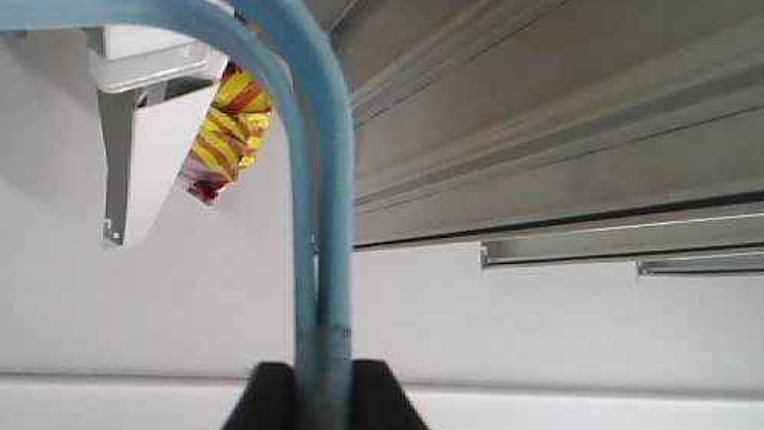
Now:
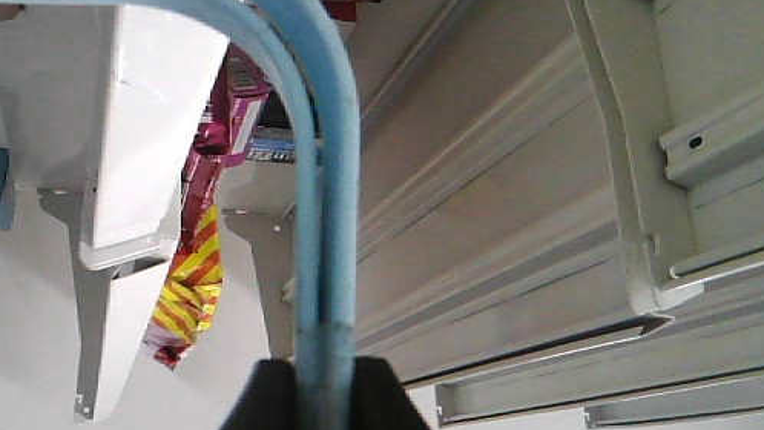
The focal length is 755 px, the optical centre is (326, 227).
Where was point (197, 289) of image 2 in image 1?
[241, 118]
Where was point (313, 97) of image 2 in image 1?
moved
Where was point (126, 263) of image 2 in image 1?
[156, 84]
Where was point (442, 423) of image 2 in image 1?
[486, 263]
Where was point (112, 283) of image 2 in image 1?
[137, 112]
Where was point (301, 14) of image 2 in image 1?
moved
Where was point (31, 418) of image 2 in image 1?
[58, 238]
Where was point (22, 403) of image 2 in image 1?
[48, 222]
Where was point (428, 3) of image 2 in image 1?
out of view
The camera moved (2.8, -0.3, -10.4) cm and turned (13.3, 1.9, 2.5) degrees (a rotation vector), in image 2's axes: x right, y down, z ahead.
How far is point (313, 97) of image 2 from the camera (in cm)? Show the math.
Same point in image 1: it moved, so can't triangulate
Depth by eye ≈ 10.2 cm
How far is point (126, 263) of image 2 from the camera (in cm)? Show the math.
Same point in image 1: (156, 84)
Lens distortion: small
Corrected for the turn = (156, 84) rotated by (-13.3, -1.9, -2.5) degrees = (130, 268)
Parallax in y = 268 − 263 = 5 px, too small to triangulate
Depth by eye ≈ 34.8 cm
